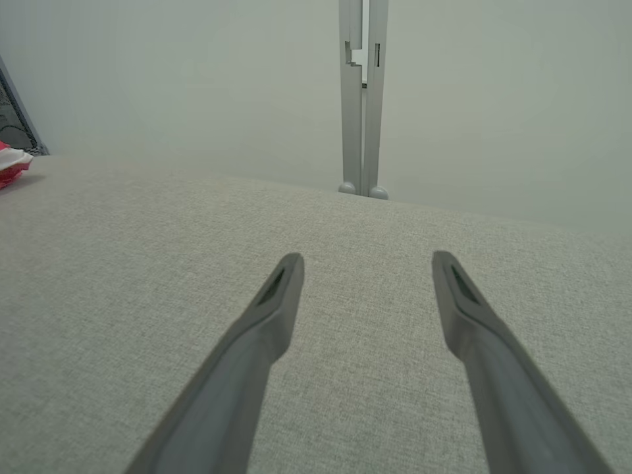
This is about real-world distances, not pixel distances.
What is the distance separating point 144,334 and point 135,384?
1.38 inches

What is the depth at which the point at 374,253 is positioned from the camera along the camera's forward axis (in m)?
0.274

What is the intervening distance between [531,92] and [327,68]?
0.342 meters

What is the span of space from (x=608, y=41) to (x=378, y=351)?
54.1 cm

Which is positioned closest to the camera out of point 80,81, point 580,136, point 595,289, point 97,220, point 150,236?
point 595,289

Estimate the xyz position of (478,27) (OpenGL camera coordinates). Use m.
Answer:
(0.241, 0.313, -0.453)

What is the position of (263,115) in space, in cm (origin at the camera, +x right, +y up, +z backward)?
(-10.6, 25.0, -68.6)

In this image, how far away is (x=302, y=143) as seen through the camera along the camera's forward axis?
0.682 metres

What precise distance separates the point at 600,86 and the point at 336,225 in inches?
18.17

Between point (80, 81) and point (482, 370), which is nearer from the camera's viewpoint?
point (482, 370)

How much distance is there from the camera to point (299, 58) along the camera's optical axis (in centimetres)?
59.2

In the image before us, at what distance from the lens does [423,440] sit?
152 mm

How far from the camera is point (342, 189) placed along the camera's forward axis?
69.7cm

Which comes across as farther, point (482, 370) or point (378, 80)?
point (378, 80)

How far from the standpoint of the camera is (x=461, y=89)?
506mm

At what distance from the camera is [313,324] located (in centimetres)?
21.3

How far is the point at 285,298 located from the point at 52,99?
113.4 cm

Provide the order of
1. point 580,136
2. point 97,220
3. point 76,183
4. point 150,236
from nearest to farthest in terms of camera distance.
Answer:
point 150,236
point 97,220
point 76,183
point 580,136

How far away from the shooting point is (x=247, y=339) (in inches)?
3.00

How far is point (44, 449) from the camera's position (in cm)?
16.8

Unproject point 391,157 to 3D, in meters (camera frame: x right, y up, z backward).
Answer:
(0.147, 0.155, -0.618)

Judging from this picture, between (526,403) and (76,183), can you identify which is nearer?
(526,403)

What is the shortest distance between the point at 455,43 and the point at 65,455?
61.1 centimetres
